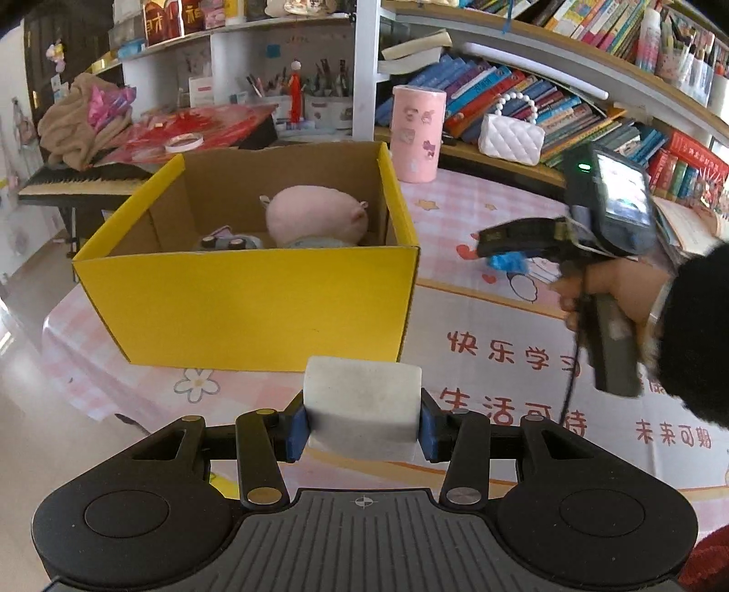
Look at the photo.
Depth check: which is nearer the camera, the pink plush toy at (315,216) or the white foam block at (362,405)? the white foam block
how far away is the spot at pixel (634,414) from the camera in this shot 23.9 centimeters
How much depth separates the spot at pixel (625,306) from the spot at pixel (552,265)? 22.3 centimeters
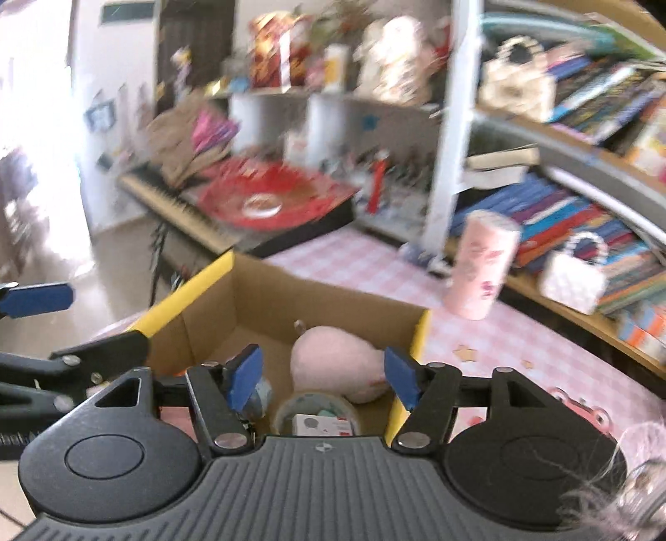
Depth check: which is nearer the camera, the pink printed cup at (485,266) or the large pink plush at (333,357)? the large pink plush
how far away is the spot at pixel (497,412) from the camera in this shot 6.2 centimeters
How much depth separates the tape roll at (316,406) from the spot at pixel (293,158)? 59.5 centimeters
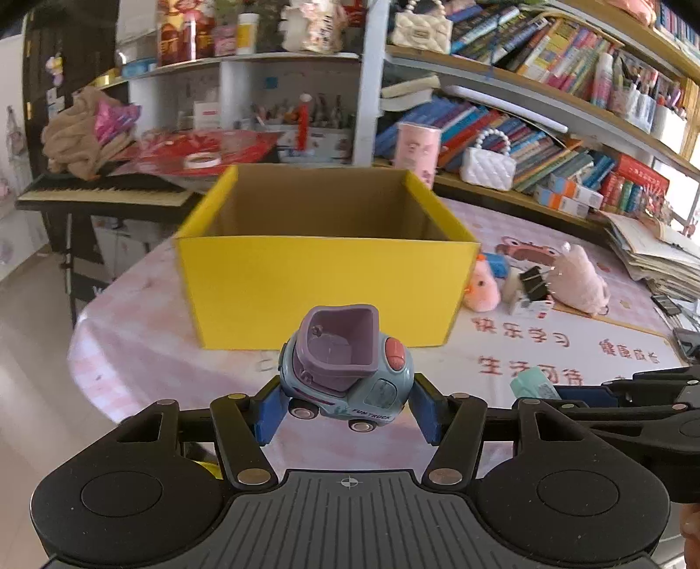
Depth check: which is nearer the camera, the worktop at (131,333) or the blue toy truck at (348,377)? the blue toy truck
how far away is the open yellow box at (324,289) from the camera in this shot 25.6 centimeters
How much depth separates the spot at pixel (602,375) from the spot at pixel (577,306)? 8.7 centimeters
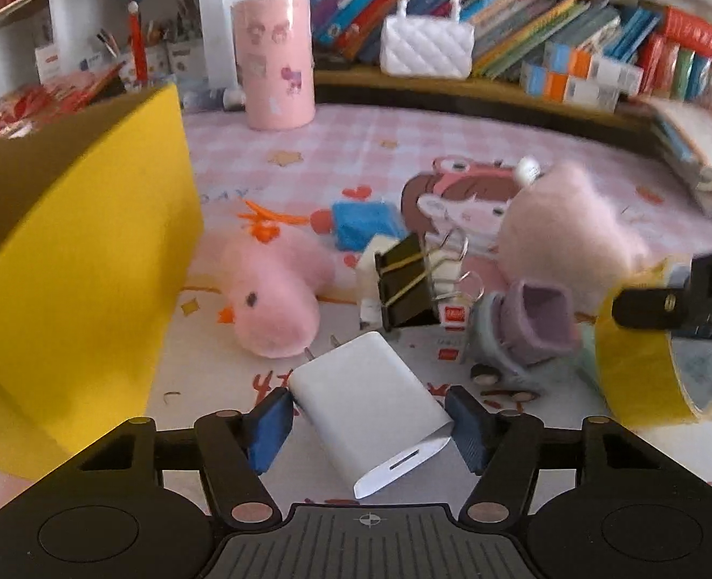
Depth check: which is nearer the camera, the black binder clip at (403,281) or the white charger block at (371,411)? the white charger block
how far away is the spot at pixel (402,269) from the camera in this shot 18.8 centimeters
